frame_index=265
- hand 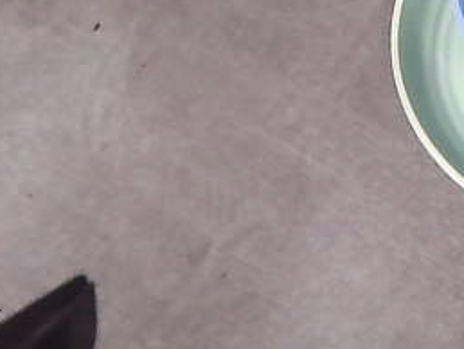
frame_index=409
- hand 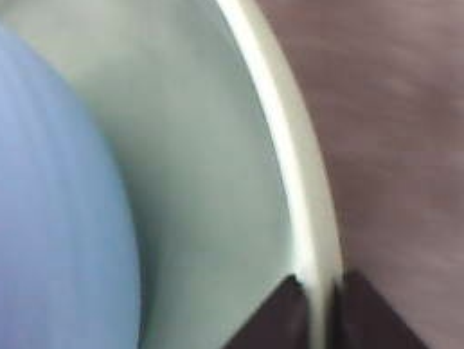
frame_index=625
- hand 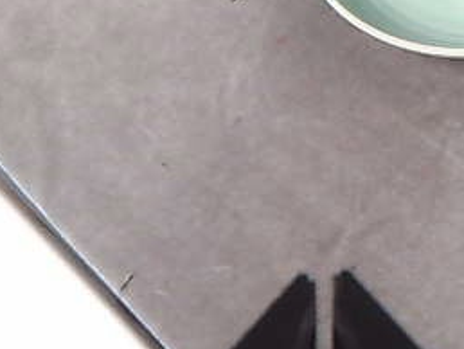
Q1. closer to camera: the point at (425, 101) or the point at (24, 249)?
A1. The point at (425, 101)

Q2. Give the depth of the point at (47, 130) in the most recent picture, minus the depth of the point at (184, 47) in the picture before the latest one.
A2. 11.3 inches

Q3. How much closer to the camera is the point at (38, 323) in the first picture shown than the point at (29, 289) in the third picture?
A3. 12.5 inches

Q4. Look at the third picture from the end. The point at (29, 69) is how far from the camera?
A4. Around 17.9 inches

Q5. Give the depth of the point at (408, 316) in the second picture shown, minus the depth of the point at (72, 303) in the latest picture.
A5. -7.7 inches

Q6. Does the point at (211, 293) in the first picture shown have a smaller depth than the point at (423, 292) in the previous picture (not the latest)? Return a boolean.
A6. False

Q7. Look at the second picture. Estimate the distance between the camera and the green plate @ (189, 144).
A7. Around 6.8 inches

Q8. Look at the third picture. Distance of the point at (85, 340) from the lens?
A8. Around 15.8 inches

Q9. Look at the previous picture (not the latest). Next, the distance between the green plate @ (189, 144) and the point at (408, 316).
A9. Around 3.2 inches

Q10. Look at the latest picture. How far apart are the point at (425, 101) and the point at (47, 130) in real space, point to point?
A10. Around 8.4 inches

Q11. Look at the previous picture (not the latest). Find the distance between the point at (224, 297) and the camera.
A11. Around 6.2 inches

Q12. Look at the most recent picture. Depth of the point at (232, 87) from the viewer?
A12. Around 16.2 inches

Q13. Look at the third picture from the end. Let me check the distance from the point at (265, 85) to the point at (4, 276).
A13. Around 6.1 inches

